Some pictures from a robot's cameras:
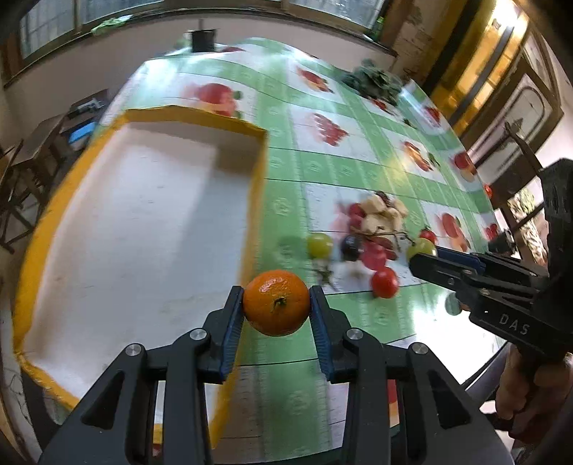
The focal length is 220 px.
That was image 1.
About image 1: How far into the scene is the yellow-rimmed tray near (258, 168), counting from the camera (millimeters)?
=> Roughly 238 mm
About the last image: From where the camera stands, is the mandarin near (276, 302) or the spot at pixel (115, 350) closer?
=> The mandarin near (276, 302)
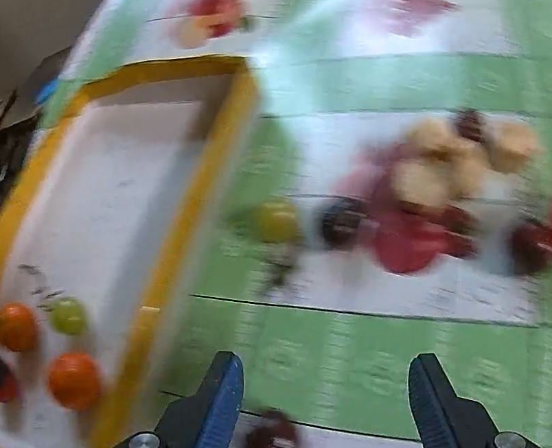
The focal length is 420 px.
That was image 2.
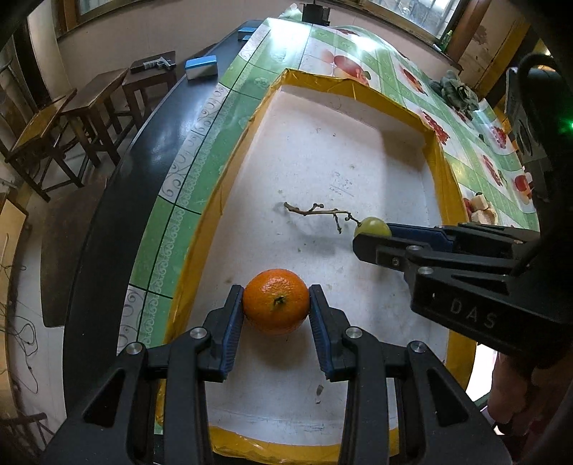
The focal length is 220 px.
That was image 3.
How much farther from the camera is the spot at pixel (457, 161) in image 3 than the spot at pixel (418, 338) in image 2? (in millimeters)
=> 69 mm
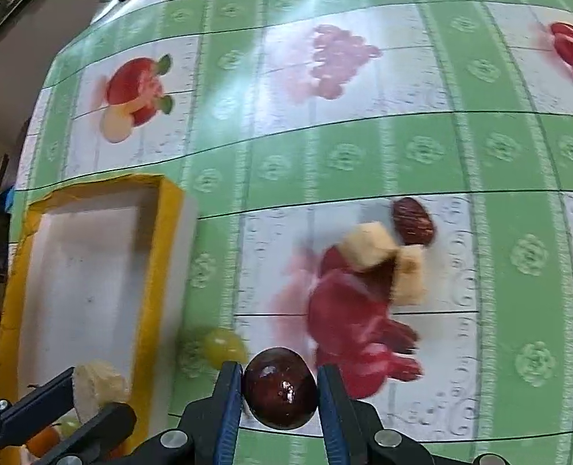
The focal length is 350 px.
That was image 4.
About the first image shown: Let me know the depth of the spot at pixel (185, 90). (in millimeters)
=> Roughly 256 mm
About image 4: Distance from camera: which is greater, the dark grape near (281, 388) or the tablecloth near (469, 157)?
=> The tablecloth
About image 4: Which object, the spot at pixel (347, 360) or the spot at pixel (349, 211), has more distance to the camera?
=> The spot at pixel (349, 211)
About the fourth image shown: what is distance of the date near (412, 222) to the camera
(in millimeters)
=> Roughly 173 mm
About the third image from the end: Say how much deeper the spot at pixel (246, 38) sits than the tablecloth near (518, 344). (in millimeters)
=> Roughly 187 mm
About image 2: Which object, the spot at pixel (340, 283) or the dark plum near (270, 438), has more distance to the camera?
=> The spot at pixel (340, 283)
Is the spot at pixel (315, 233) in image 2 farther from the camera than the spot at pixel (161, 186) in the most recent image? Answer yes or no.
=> Yes
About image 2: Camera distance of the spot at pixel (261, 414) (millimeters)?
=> Roughly 176 mm
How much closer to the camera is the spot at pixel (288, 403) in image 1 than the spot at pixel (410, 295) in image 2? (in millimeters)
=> 54 mm
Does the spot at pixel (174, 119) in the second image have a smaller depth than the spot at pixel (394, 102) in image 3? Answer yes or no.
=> No
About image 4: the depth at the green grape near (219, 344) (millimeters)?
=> Roughly 185 mm
